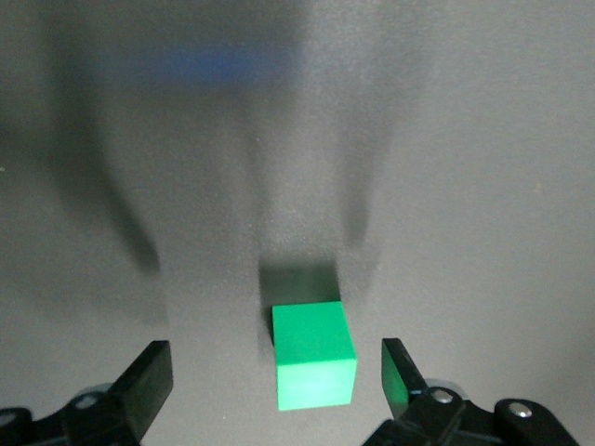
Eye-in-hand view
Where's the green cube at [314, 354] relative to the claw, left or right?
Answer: Right.
